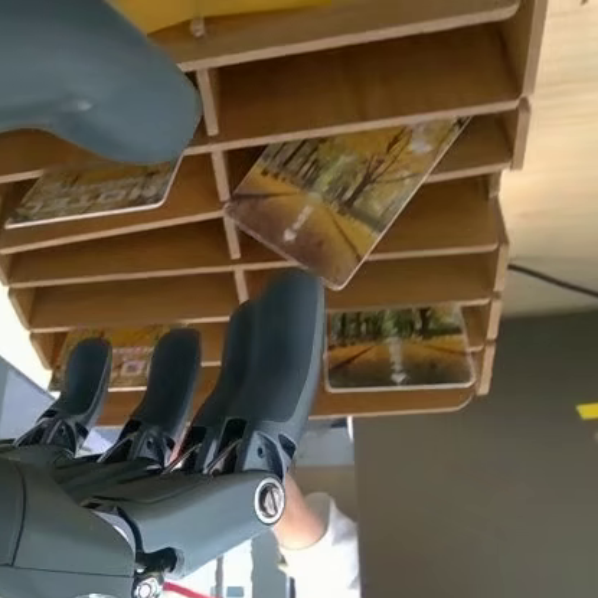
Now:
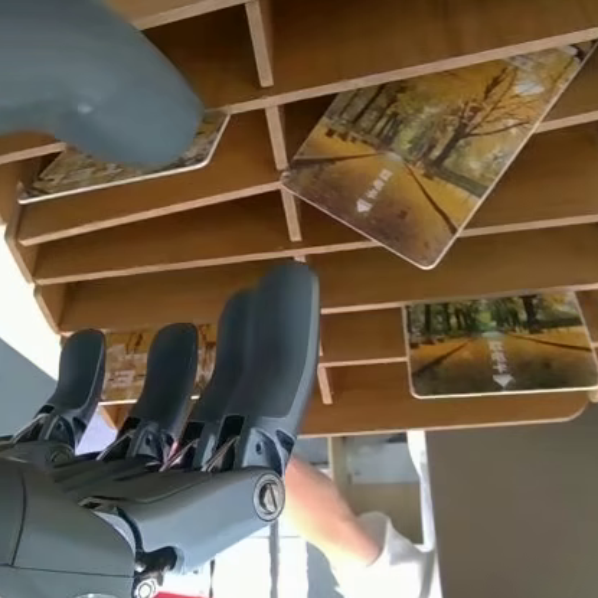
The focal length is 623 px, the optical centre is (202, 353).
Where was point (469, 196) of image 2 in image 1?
[372, 231]
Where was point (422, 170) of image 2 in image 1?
[337, 208]
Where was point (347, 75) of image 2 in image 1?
[278, 130]
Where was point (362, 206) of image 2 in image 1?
[288, 235]
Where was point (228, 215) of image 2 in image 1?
[179, 233]
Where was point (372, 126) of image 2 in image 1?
[298, 169]
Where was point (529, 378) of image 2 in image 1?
[419, 376]
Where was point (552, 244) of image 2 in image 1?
[444, 266]
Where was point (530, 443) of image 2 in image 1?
[440, 428]
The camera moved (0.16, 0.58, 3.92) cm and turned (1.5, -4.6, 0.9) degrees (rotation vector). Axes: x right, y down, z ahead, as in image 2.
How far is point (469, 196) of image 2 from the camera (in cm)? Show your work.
Same point in image 1: (372, 231)
Lens distortion: small
Without the rotation = (372, 231) rotated by (-1.5, 4.6, -0.9) degrees = (424, 242)
Shift in y = 242 − 196 = 46 px
Pixels from centre = 242 − 353 = -111 px
Depth = (focal length × move down − pixels from centre × move ahead) ÷ shift = (623 × 0.58 − (-111) × 3.92) ÷ 46 = (361.34 − (-435.12)) ÷ 46 = 796.46 ÷ 46 = 17.3 cm
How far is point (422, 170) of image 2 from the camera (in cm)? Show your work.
Same point in image 1: (337, 208)
Lens distortion: small
Without the rotation = (337, 208) rotated by (-1.5, 4.6, -0.9) degrees = (387, 220)
Shift in y = 220 − 170 = 50 px
Pixels from centre = 220 − 353 = -133 px
Depth = (focal length × move down − pixels from centre × move ahead) ÷ shift = (623 × 0.58 − (-133) × 3.92) ÷ 50 = (361.34 − (-521.36)) ÷ 50 = 882.7 ÷ 50 = 17.7 cm
